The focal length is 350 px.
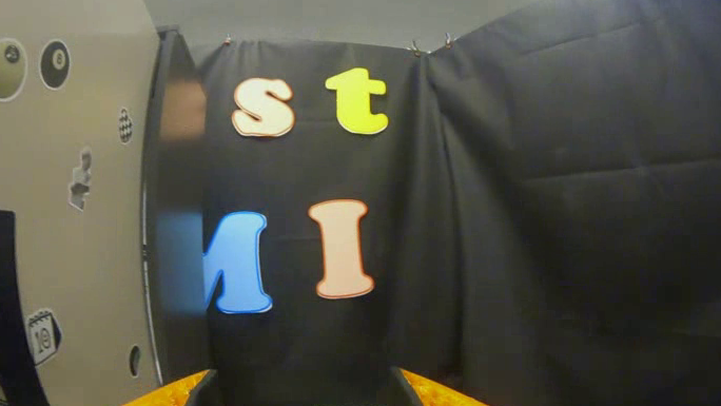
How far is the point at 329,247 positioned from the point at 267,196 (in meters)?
0.218

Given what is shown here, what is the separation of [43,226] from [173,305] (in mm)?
287

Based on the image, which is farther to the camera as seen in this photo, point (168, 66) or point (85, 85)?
point (168, 66)

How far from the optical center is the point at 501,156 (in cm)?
78.6

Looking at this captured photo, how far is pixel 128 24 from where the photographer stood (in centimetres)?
26.7

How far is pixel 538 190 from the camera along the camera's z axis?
0.711 meters

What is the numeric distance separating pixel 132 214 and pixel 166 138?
138 millimetres

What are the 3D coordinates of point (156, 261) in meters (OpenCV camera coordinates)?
(-0.249, 0.078, 0.350)

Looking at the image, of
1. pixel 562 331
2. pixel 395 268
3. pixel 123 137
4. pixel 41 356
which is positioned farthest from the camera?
pixel 395 268

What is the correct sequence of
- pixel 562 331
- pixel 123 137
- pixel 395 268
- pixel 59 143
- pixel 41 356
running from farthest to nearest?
pixel 395 268
pixel 562 331
pixel 123 137
pixel 59 143
pixel 41 356

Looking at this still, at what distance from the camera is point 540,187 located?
0.708 metres

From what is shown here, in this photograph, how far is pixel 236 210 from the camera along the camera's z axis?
31.79 inches

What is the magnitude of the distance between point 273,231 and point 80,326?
63.7cm

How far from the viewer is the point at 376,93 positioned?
968 mm

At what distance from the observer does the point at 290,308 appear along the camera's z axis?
78.8 centimetres

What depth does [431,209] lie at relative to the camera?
0.880 meters

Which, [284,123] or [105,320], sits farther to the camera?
[284,123]

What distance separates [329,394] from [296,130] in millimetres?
828

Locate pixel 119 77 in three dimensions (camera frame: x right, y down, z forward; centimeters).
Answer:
(-24.9, -16.5, 27.1)

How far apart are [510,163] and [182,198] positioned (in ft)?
2.369

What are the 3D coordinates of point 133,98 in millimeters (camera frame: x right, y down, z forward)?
(-259, -150, 313)

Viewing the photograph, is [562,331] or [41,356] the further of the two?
[562,331]

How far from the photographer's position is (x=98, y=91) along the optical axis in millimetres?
230
